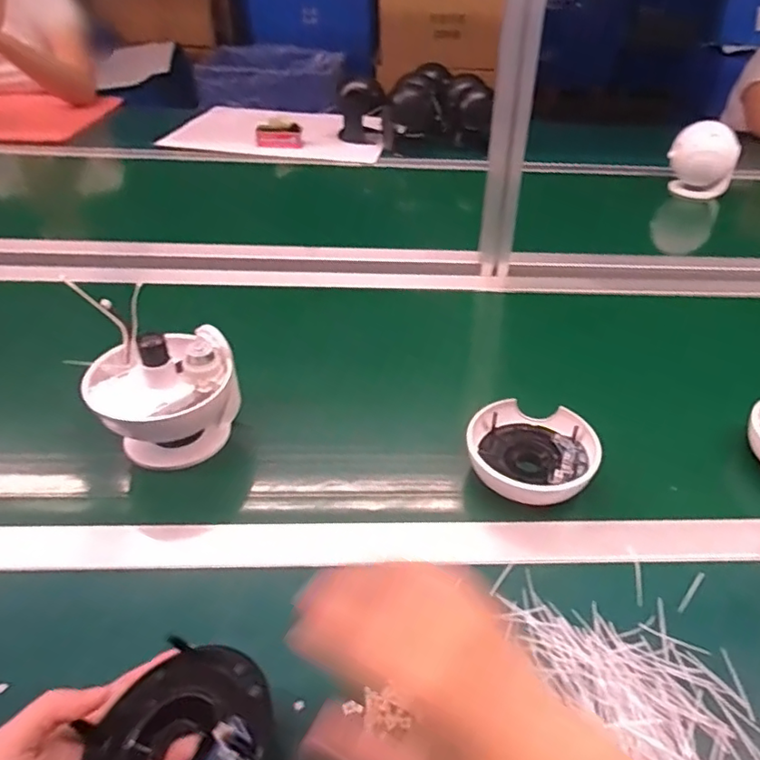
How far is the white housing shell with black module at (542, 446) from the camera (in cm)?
52.6
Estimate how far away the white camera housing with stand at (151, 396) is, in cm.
51.3
